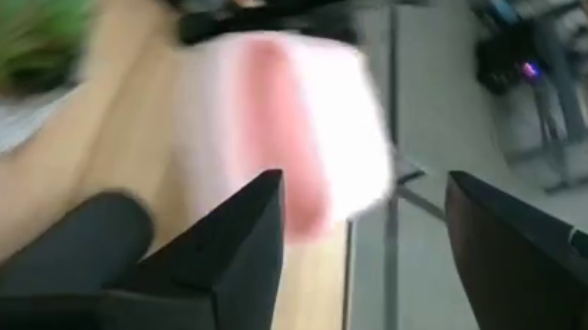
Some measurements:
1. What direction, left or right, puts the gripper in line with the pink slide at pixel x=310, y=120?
left
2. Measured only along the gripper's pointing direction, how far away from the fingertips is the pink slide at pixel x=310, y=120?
11.5cm
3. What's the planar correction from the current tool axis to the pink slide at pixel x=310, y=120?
left by 2.1cm; down by 2.9cm
